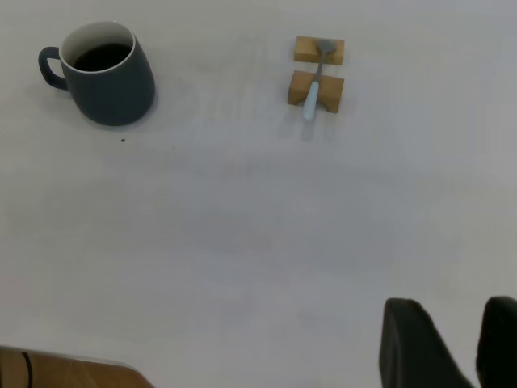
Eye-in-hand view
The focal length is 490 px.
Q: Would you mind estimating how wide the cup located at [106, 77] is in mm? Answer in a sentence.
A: Edge to edge, the cup located at [106, 77] spans 93mm.
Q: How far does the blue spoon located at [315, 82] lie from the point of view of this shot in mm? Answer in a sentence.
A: The estimated depth of the blue spoon located at [315, 82] from the camera is 558mm.
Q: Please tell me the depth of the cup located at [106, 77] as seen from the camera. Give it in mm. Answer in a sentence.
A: Looking through the camera, the cup located at [106, 77] is about 504mm away.
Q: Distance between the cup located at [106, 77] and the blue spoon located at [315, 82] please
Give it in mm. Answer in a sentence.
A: Going straight from the cup located at [106, 77] to the blue spoon located at [315, 82] covers 227mm.
